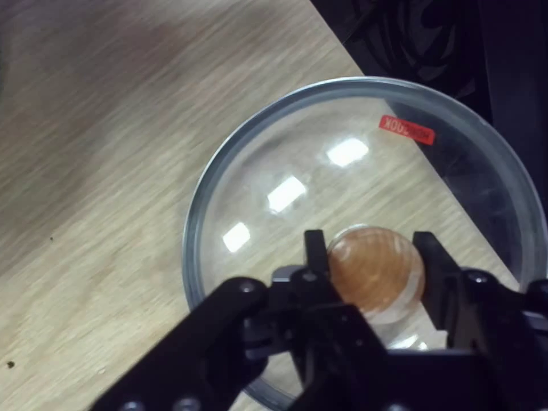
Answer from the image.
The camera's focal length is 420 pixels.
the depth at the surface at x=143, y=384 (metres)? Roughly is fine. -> Looks like 0.08 m.
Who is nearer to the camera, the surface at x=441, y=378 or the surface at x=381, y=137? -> It looks like the surface at x=441, y=378 is nearer.
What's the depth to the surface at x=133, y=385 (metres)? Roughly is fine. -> Maybe 0.08 m.
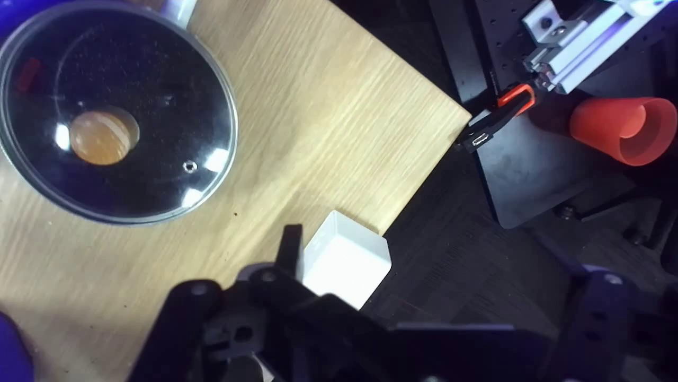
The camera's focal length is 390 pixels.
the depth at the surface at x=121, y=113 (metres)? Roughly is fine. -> Looks like 0.27 m.
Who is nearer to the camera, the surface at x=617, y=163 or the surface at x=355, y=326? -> It looks like the surface at x=355, y=326 is nearer.
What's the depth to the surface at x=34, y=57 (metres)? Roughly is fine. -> Maybe 0.28 m.
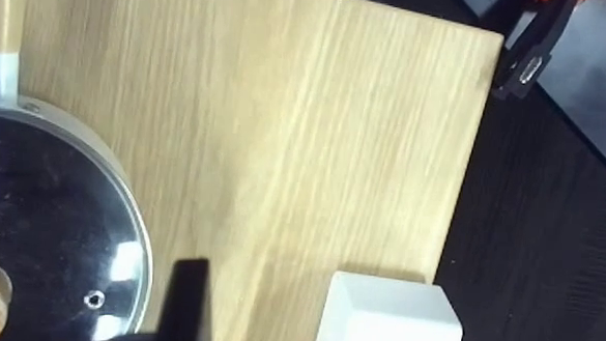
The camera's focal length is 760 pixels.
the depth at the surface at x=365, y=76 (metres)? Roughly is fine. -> Looks like 0.48 m.
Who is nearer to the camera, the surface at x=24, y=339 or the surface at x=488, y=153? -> It looks like the surface at x=24, y=339 is nearer.
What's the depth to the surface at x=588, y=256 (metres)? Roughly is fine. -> Maybe 1.44 m.
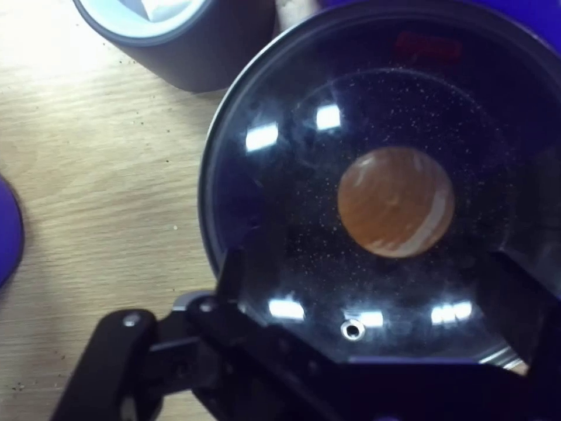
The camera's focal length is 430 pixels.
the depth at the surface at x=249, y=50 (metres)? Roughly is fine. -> Looks like 0.25 m.
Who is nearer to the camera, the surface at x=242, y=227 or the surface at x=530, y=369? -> It looks like the surface at x=530, y=369 is nearer.
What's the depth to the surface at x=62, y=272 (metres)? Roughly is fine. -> Maybe 0.30 m.
